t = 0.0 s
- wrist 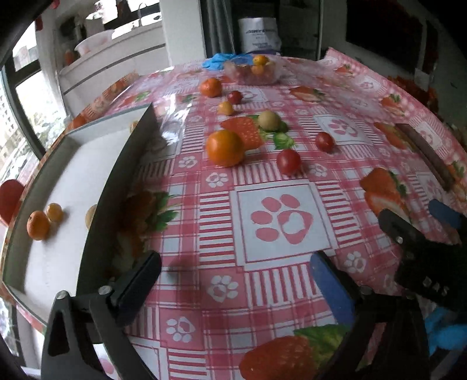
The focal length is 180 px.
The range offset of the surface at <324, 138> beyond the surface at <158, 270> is 7.1 cm.
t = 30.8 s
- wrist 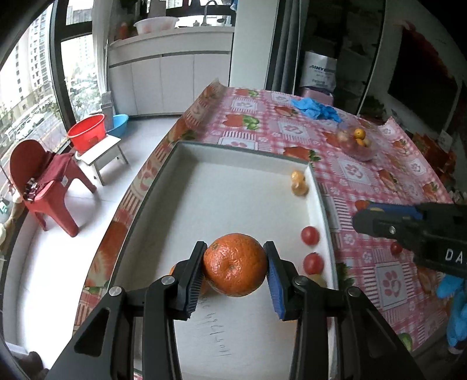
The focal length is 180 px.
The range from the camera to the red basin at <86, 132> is 86.9 cm.
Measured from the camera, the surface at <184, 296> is 7.2 cm away.
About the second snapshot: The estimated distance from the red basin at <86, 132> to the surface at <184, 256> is 130.6 cm.
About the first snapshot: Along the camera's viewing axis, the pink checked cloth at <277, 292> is 10.5 cm out.
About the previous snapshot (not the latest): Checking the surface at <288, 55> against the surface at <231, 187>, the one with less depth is the surface at <231, 187>.
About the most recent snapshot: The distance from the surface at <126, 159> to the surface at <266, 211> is 125.7 cm.
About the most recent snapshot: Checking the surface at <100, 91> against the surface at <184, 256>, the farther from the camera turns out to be the surface at <100, 91>.
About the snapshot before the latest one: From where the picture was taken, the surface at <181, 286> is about 11.0 cm away.
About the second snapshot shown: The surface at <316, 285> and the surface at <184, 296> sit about 6.3 cm from each other.
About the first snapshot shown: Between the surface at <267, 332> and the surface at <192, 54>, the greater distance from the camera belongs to the surface at <192, 54>.
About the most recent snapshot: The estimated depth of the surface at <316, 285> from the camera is 7.4 cm.
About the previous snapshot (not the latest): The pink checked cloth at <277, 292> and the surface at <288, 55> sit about 197.5 cm from each other.
